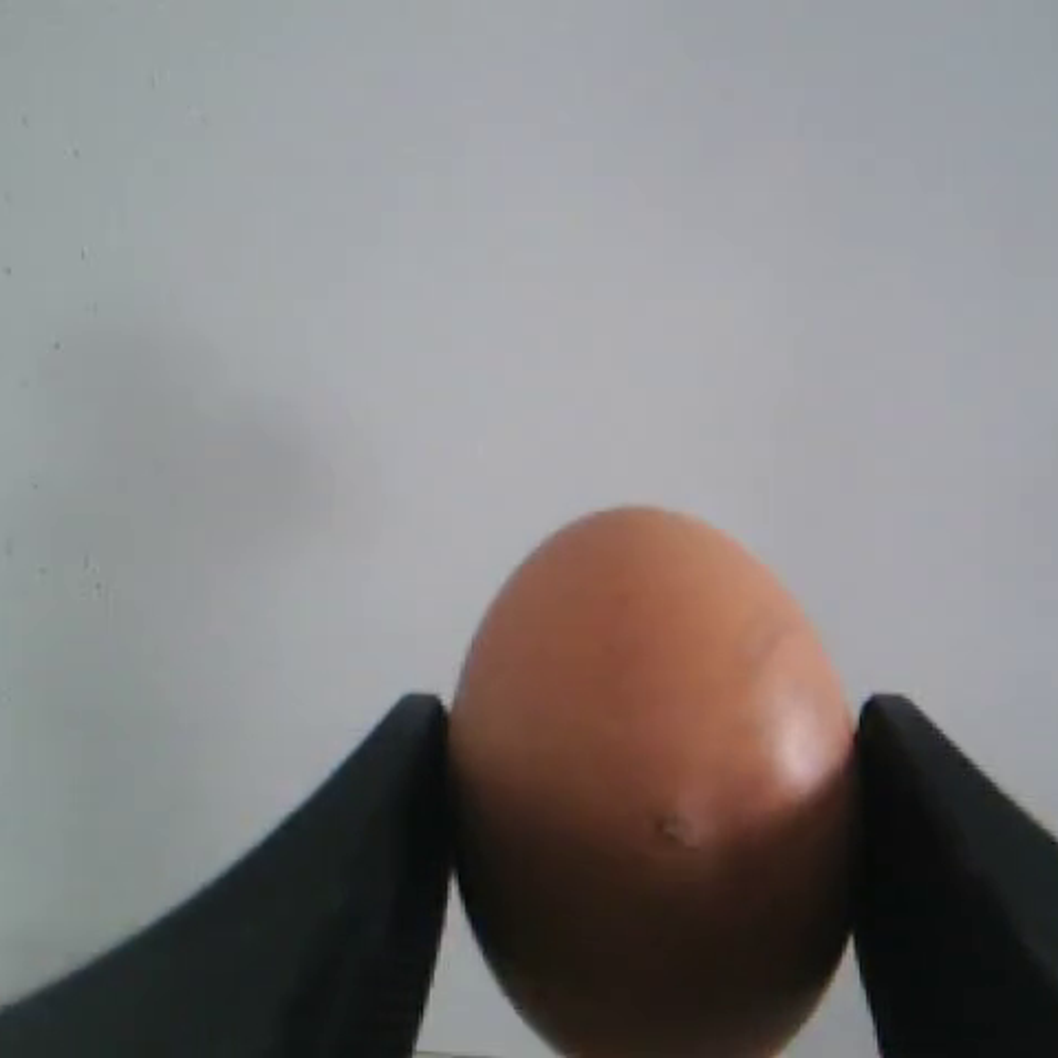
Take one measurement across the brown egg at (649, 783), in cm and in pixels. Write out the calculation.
Physical span: about 3.7 cm
Opposite edges: (455, 783), (851, 783)
Span in the image = 851 - 455 = 396 px
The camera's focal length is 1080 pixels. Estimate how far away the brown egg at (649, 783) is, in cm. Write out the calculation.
Depth = focal length * physical span / span in the image = 1080 * 3.7 / 396 = 10.1 cm
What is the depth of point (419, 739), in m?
0.103
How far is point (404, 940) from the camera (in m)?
0.097
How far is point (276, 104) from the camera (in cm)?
47.2
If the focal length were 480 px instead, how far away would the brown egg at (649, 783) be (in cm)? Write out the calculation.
Depth = focal length * physical span / span in the image = 480 * 3.7 / 396 = 4.5 cm
